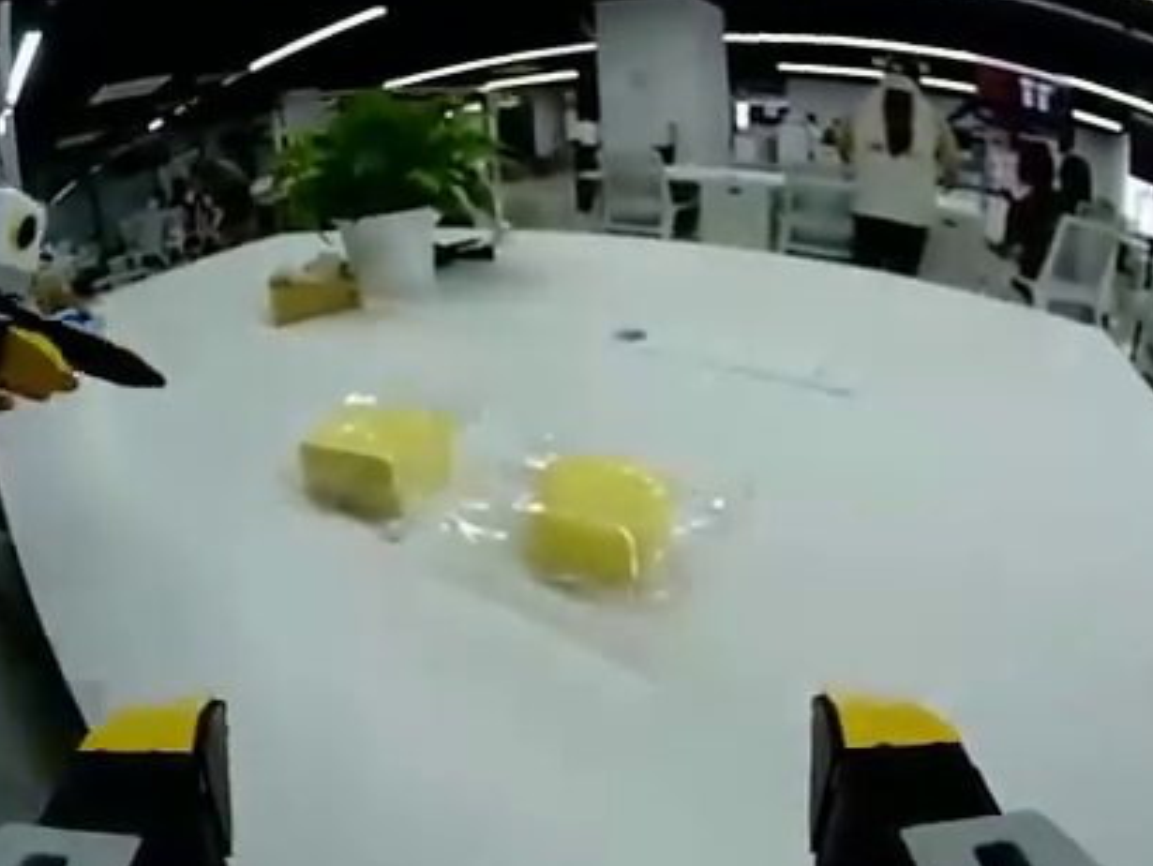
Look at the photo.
If the potted plant at pixel x=395, y=161 were pushed sideways toward the image's nearest edge, would it go right or left? left
If a photographer sorted just the potted plant at pixel x=395, y=161 and the yellow silicone block at pixel x=372, y=462 into near and far layers, would the yellow silicone block at pixel x=372, y=462 go in the foreground or the background? the foreground
Sorting the image centre and the yellow silicone block at pixel x=372, y=462 by x ascending, which comes first, the object or the centre? the object
Comparing closeness to the camera, which of these claims is accurate: the potted plant at pixel x=395, y=161 is nearer or the yellow silicone block at pixel x=372, y=462 is nearer? the yellow silicone block is nearer
